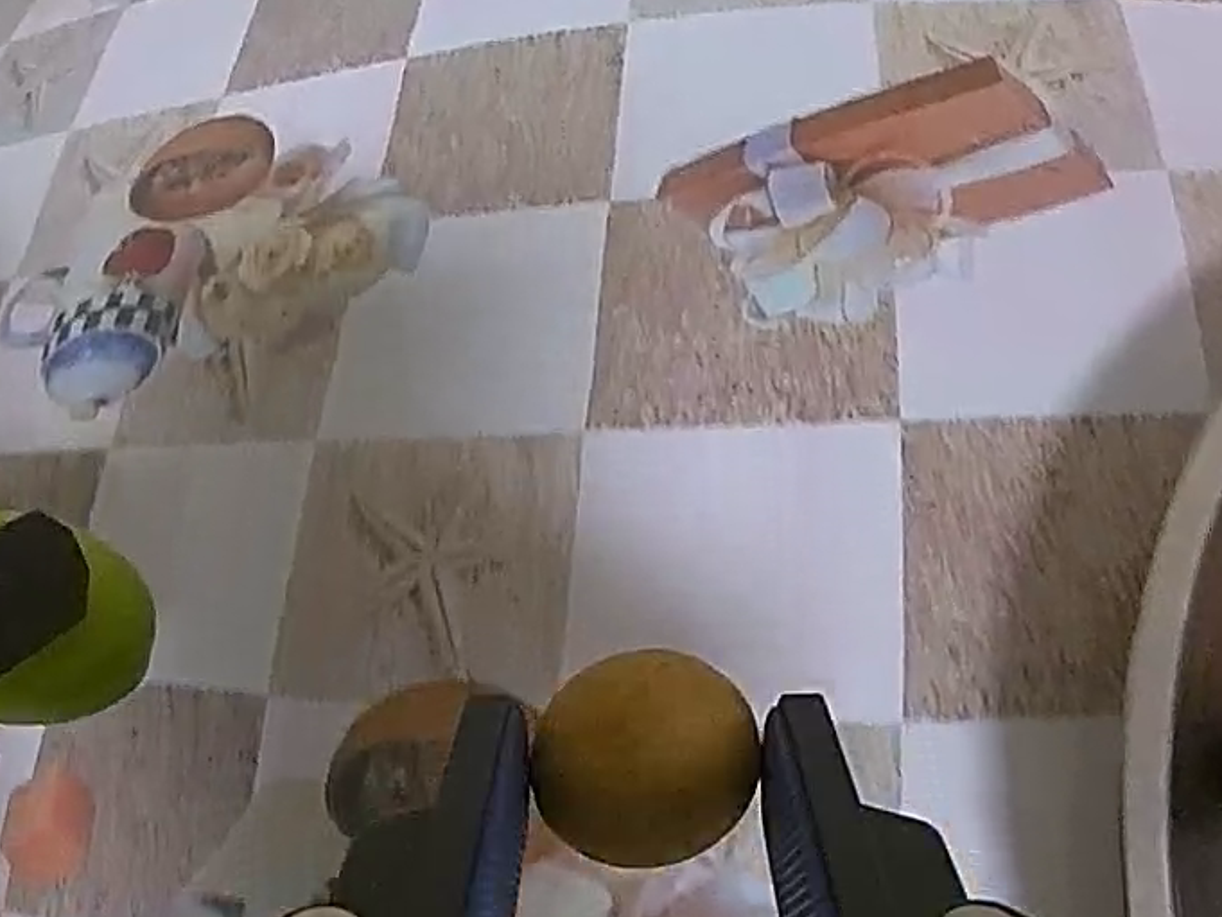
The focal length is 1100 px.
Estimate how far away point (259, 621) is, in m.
0.23
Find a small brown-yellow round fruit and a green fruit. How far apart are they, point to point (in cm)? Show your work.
Small brown-yellow round fruit: pixel (641, 770), depth ≈ 11.6 cm
Green fruit: pixel (94, 666), depth ≈ 16.5 cm
Offset across the image ≈ 9.1 cm
Depth offset = 16.5 - 11.6 = 4.9 cm
Total distance = √(offset across the image² + depth offset²) = √(9.1² + 4.9²) = 10.3 cm
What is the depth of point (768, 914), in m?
0.18
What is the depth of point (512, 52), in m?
0.29
